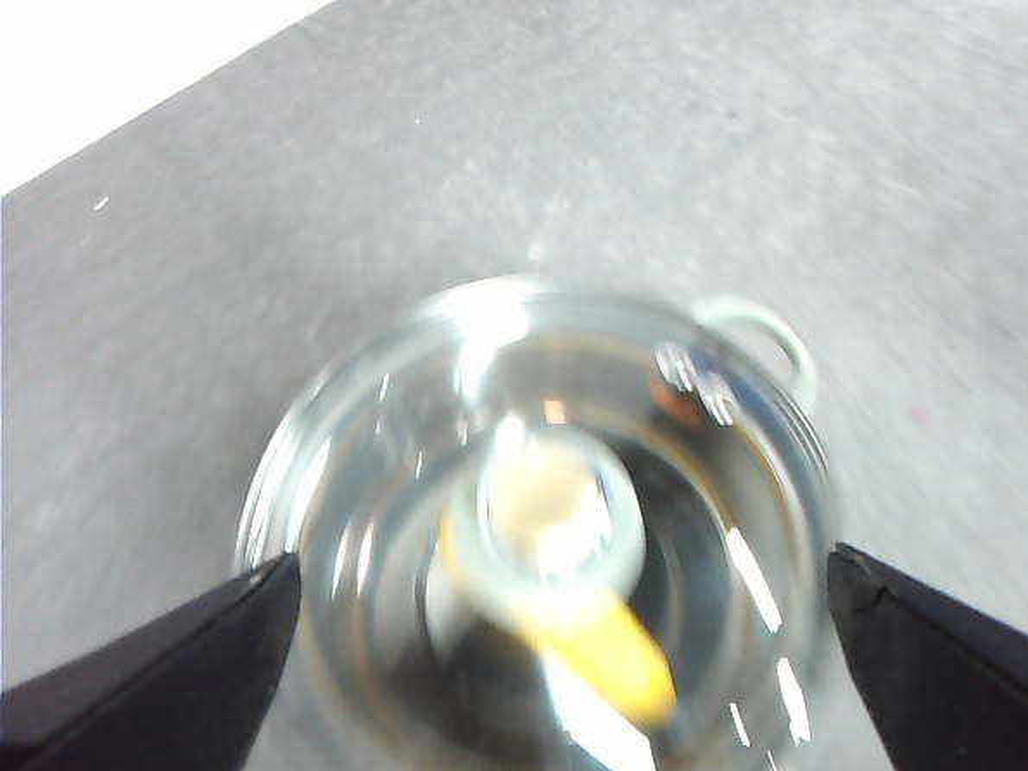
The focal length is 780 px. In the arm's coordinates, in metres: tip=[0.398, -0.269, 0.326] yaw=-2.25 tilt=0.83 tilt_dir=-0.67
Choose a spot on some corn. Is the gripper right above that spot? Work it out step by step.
Corn: at (595, 649)
Where the gripper would land: (573, 727)
Gap right in the image ≈ 0.010 m
Gap up in the image ≈ 0.030 m
Image right, in the arm's axes = (cos(yaw), sin(yaw)) = (cos(-2.25), sin(-2.25)) = (-0.628, -0.778)
Image up, in the arm's axes = (-sin(yaw), cos(yaw)) = (0.778, -0.628)
Move = gap right × image right + gap up × image up = 0.010 × (-0.628, -0.778) + 0.030 × (0.778, -0.628) = (0.017, -0.027) m
Target = tip + move = (0.398, -0.269) + (0.017, -0.027) = (0.415, -0.296) m
Distance to move = √(0.017² + (-0.027)²) = 0.032 m
Lined up (within 0.02 m)? 0.032 ≥ 0.02, so no
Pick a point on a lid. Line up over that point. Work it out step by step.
Lid: at (344, 521)
Where the gripper would land: (573, 727)
Gap right in the image ≈ -0.104 m
Gap up in the image ≈ 0.084 m
Image right, in the arm's axes = (cos(yaw), sin(yaw)) = (cos(-2.25), sin(-2.25)) = (-0.628, -0.778)
Image up, in the arm's axes = (-sin(yaw), cos(yaw)) = (0.778, -0.628)
Move = gap right × image right + gap up × image up = -0.104 × (-0.628, -0.778) + 0.084 × (0.778, -0.628) = (0.131, 0.028) m
Target = tip + move = (0.398, -0.269) + (0.131, 0.028) = (0.529, -0.241) m
Distance to move = √(0.131² + 0.028²) = 0.134 m
Lined up before moving (within 0.02 m)? 0.134 ≥ 0.02, so no
